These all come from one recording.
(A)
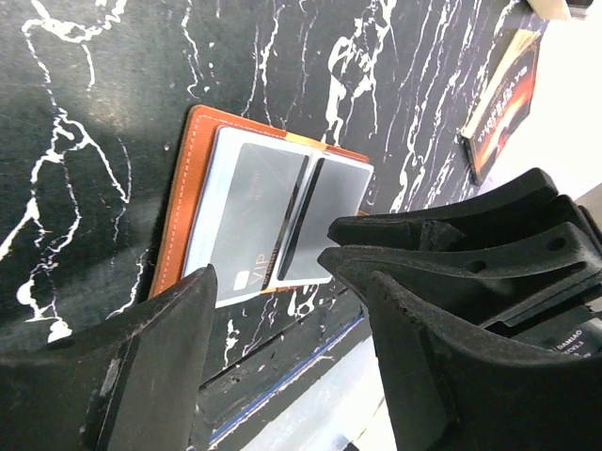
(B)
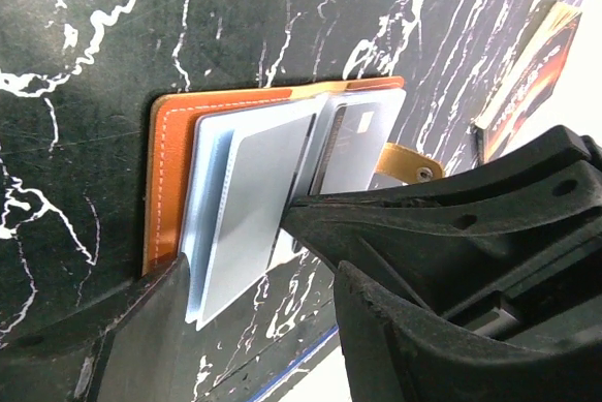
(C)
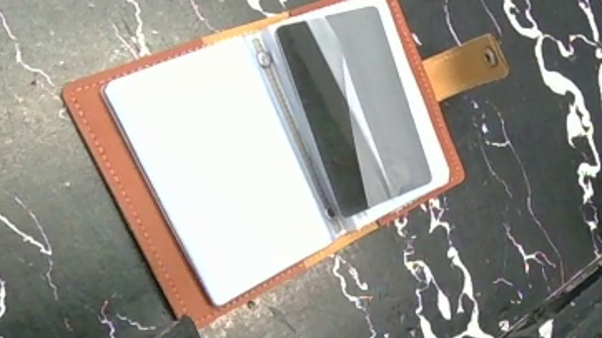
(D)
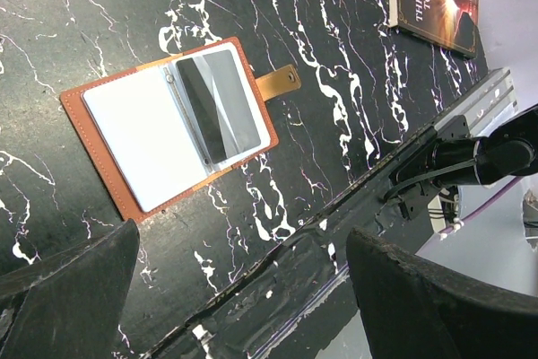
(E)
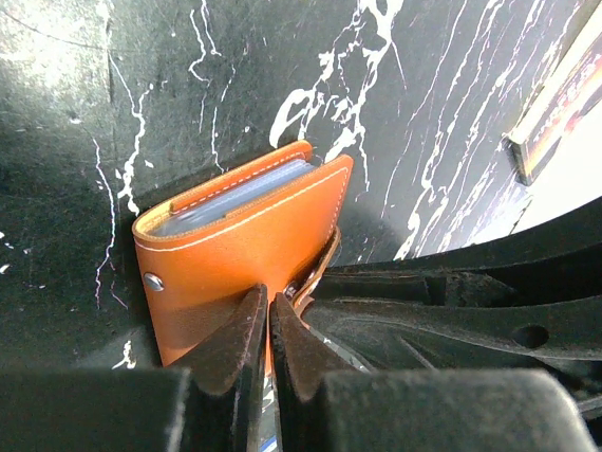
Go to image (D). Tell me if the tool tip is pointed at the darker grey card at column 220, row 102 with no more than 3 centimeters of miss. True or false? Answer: False
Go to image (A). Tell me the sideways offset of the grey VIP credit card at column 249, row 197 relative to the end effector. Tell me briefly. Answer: Roughly 2.0 centimeters to the left.
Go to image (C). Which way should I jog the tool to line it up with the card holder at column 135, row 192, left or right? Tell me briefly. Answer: Left.
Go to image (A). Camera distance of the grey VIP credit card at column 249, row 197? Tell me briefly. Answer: About 18.2 centimeters.
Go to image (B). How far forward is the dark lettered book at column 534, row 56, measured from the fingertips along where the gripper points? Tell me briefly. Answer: Estimated 31.1 centimeters.
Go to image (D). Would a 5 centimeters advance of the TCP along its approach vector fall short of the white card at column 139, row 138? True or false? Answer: True
